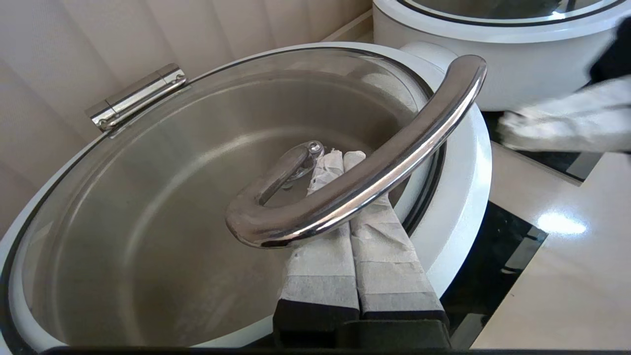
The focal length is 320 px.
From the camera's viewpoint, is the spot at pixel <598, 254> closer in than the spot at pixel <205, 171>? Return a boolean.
true
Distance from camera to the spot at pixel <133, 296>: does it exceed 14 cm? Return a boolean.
true
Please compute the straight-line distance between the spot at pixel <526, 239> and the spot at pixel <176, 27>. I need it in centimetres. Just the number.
47.6
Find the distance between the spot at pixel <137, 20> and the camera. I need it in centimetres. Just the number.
38.0
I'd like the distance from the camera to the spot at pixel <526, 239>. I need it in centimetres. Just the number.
31.4
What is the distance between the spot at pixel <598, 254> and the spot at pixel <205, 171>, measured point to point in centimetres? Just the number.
41.4
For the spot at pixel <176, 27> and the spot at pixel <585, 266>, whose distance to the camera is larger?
spot at pixel <176, 27>
